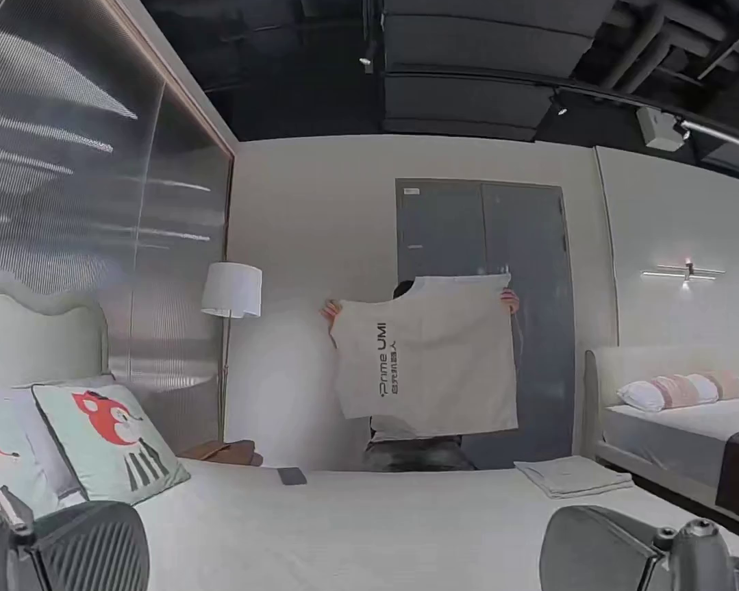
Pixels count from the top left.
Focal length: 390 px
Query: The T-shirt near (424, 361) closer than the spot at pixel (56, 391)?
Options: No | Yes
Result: No
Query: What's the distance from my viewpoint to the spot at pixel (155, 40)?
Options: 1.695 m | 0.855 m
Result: 1.695 m
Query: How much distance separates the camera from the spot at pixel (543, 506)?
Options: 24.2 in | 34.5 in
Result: 34.5 in
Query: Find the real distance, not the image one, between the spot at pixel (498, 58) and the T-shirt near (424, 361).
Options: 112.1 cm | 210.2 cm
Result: 210.2 cm
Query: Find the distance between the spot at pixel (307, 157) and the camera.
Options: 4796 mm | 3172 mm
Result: 3172 mm
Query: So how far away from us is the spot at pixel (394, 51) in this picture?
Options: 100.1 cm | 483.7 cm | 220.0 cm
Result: 220.0 cm
